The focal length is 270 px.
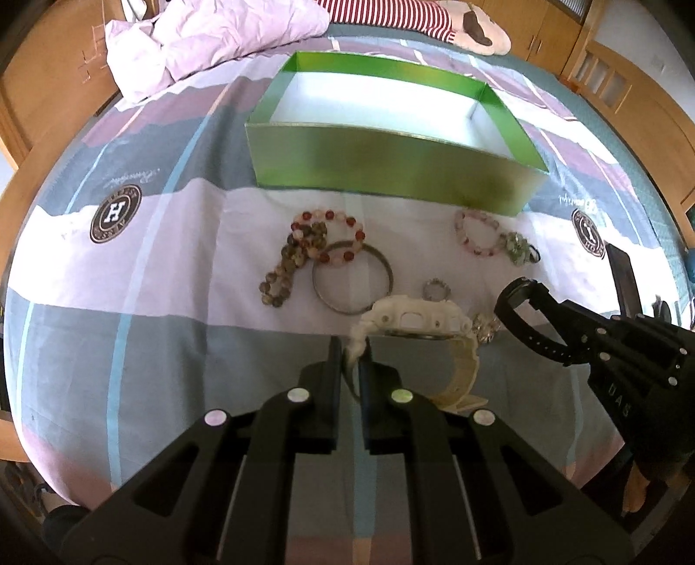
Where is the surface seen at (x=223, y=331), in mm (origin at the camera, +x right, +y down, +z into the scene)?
(-89, 40, 175)

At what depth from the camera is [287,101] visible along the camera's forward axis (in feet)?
0.893

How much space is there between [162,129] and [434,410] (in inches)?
17.52

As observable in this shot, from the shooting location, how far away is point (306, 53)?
25.9 cm

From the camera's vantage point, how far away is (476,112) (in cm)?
31.3

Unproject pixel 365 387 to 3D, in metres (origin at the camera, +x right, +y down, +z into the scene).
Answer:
(0.006, 0.037, 0.085)

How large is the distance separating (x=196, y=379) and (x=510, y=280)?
0.272m

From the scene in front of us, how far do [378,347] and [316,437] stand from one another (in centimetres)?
12.1

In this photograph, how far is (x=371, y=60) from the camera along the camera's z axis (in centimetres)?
26.7

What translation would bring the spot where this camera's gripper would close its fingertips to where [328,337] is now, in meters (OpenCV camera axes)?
(-0.013, 0.008, 0.052)

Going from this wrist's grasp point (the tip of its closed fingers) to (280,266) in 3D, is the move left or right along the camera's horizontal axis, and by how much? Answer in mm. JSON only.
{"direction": "left", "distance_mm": 48}

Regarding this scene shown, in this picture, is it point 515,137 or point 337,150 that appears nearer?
point 337,150

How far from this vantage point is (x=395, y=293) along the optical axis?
20.0 centimetres

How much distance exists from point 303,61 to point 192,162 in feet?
0.657

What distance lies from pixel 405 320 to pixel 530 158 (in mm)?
244

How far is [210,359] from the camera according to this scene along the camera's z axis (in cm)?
16.5

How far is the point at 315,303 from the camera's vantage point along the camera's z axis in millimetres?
192

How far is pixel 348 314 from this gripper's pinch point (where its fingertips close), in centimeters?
6.0

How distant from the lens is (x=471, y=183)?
21.5 cm

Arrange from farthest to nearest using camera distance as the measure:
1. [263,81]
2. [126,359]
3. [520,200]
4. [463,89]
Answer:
[263,81]
[463,89]
[520,200]
[126,359]

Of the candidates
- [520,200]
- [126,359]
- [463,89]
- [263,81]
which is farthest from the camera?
[263,81]

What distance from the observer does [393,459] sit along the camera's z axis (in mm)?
146

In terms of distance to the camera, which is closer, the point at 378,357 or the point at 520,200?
the point at 378,357

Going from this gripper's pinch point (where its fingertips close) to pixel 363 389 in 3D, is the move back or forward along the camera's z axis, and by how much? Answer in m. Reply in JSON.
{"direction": "back", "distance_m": 0.046}

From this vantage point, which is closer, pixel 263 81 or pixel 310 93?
pixel 310 93

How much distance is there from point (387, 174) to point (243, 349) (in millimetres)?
181

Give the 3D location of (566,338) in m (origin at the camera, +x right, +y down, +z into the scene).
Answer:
(0.152, 0.043, 0.136)
